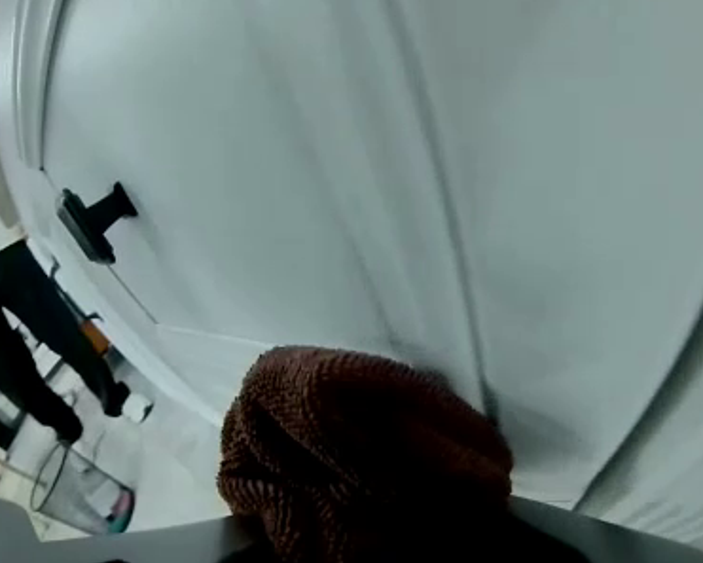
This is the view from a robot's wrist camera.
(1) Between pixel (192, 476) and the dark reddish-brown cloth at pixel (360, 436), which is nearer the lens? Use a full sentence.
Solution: Checking the dark reddish-brown cloth at pixel (360, 436) against pixel (192, 476), the one with less depth is the dark reddish-brown cloth at pixel (360, 436).
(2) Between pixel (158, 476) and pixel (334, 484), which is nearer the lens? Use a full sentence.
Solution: Checking pixel (334, 484) against pixel (158, 476), the one with less depth is pixel (334, 484).
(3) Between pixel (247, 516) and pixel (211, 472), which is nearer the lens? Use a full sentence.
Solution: Checking pixel (211, 472) against pixel (247, 516), the one with less depth is pixel (247, 516).
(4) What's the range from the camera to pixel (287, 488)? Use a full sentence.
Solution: The estimated depth of pixel (287, 488) from the camera is 6.9 cm.
